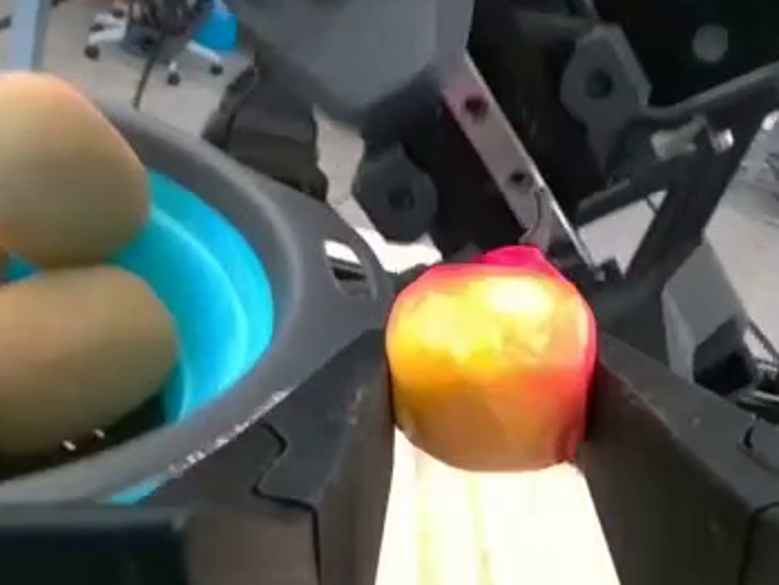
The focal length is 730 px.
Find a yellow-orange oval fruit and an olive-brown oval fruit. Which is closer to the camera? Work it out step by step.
Yellow-orange oval fruit: pixel (492, 333), depth ~ 8.6 cm
Olive-brown oval fruit: pixel (54, 351), depth ~ 19.4 cm
Comparison: 8.6 < 19.4
Closer: yellow-orange oval fruit
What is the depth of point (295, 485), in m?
0.06
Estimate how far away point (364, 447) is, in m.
0.08
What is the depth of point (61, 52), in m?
3.15
